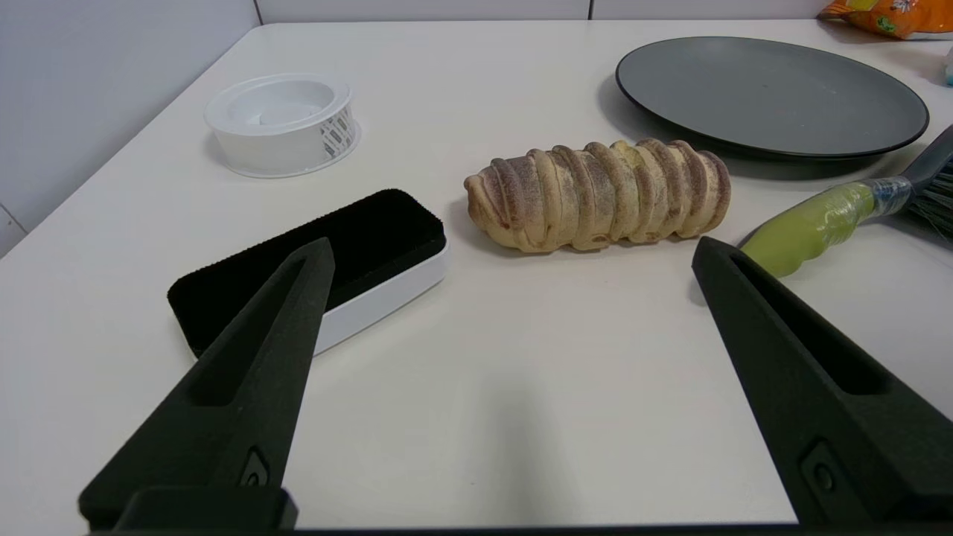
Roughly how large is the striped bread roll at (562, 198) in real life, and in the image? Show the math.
Actual span ~ 14.2 cm
Edges: (468, 208), (729, 182)
Apparent span = sqrt((729 - 468)**2 + (208 - 182)**2) = 262 px
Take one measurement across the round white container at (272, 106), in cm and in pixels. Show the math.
Actual span ~ 9.0 cm
Edges: (218, 140), (349, 109)
Apparent span = sqrt((349 - 218)**2 + (140 - 109)**2) = 135 px
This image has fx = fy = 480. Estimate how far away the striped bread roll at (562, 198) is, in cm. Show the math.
Distance from the camera = focal length * actual span / apparent span = 480 * 14.2 / 262 = 26.0 cm
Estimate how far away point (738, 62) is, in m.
0.44
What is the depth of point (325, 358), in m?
0.22
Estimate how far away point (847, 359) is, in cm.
8.1
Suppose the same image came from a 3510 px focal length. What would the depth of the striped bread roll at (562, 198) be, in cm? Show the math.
Distance from the camera = focal length * actual span / apparent span = 3510 * 14.2 / 262 = 190.2 cm
